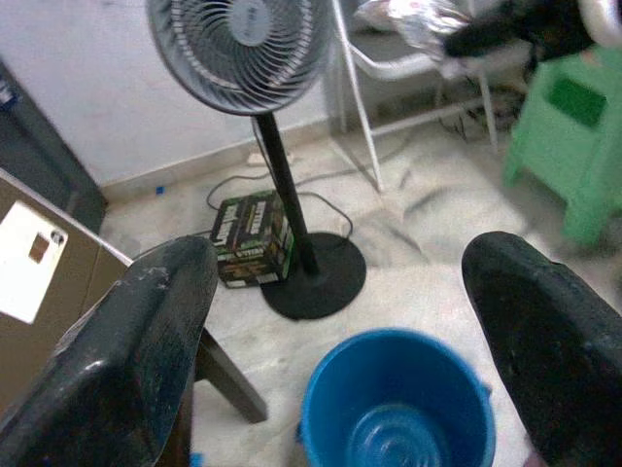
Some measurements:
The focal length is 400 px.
Q: For this image, is the spot at pixel (244, 393) less than 2000 millimetres away from the camera?
A: yes
Q: Could you check if the spot at pixel (561, 103) is closer to the camera than 600 millimetres?
A: no
Q: Guess how far the spot at pixel (245, 89) is from the lens. Use millimeters.
A: Close to 584 millimetres.
Q: Is the spot at pixel (225, 233) nearer than 810 millimetres to the camera or not?
A: no
Q: If you measured straight from the spot at pixel (166, 277) to the spot at pixel (561, 103) with a ruler, what would you get, in millimeters?
A: Roughly 1091 millimetres in a straight line.
Q: How far is the spot at pixel (225, 233) located from the spot at pixel (245, 89), in millimeters?
A: Best guess: 497 millimetres.
